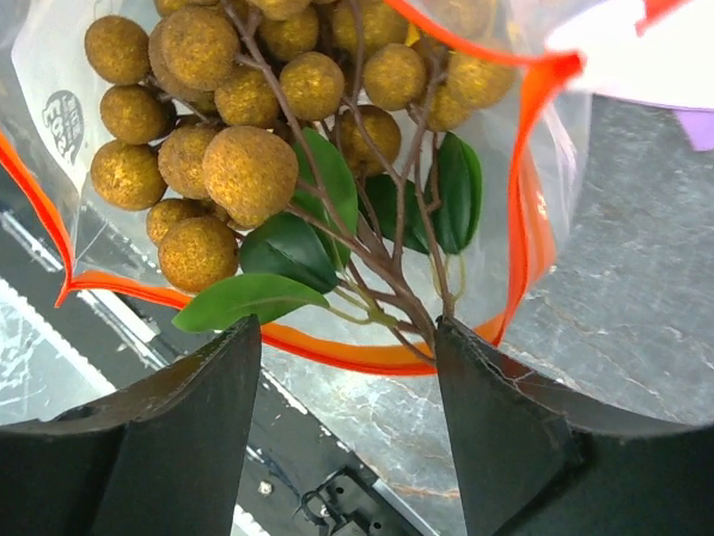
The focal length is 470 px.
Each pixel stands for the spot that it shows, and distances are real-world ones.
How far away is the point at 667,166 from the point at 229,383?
0.958 ft

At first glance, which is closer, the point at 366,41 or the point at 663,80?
the point at 366,41

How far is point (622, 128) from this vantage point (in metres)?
0.28

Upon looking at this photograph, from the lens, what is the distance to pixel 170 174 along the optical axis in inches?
5.83

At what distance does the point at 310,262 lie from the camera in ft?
0.48

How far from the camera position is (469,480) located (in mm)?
106

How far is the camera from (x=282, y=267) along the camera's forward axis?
147 millimetres

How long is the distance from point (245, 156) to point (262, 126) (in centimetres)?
2.4

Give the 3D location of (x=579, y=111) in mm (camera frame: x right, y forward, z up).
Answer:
(134, 281, 94)

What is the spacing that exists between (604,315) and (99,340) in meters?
0.39

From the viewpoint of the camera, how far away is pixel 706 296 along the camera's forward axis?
291mm

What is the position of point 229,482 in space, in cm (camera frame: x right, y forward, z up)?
(-3.0, 10.7, -5.0)

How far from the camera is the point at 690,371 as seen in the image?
0.30 metres

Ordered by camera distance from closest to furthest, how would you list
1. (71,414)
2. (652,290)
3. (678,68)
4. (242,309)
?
1. (71,414)
2. (242,309)
3. (678,68)
4. (652,290)

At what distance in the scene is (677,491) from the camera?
0.04 m

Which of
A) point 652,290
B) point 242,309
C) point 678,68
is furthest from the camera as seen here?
point 652,290

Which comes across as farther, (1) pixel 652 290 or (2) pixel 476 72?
(1) pixel 652 290

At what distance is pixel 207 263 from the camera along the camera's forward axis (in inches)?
5.94

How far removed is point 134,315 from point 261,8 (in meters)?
0.31

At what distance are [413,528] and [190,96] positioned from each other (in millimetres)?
351

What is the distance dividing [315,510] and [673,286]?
1.018ft

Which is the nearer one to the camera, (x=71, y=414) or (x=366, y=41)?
(x=71, y=414)

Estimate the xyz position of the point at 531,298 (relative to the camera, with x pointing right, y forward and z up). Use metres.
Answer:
(0.117, 0.313, -0.020)
